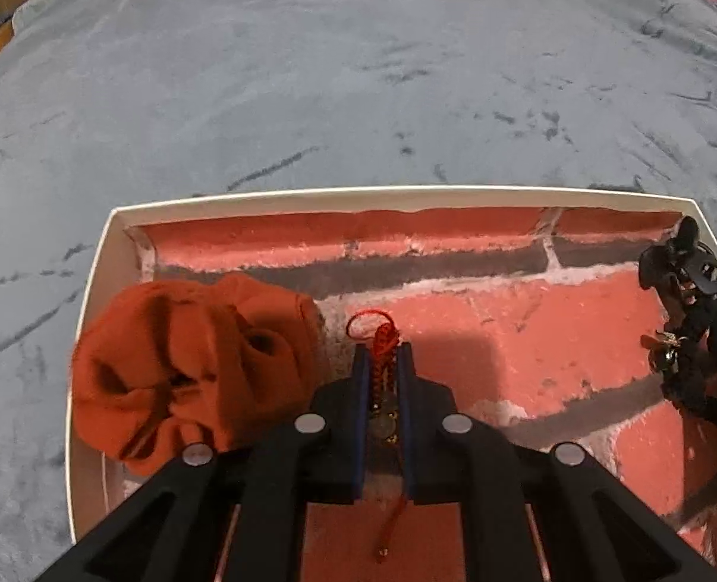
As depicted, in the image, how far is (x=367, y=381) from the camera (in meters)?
0.100

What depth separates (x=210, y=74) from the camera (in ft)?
0.744

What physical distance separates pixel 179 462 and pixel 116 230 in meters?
0.115

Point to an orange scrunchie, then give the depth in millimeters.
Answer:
(190,367), 88 millimeters

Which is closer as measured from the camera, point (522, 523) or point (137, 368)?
point (522, 523)

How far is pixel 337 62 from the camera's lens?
0.763ft

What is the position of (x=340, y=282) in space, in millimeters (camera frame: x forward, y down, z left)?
(158, -4, 8)

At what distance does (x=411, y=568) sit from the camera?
0.351 ft

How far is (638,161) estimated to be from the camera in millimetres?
213

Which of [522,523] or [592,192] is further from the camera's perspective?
[592,192]

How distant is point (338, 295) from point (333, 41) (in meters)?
0.223

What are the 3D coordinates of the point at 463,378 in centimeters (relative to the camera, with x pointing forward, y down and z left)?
(14.2, 3.6, -4.2)

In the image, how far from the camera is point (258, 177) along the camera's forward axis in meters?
0.184

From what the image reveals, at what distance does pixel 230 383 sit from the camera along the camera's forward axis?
9.0 cm

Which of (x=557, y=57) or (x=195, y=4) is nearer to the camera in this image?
(x=557, y=57)

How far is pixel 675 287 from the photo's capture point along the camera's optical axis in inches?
5.67

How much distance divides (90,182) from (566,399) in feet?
0.946

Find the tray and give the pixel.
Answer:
[94, 284]

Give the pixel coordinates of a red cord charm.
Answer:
(384,343)

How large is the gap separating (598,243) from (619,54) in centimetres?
36.1
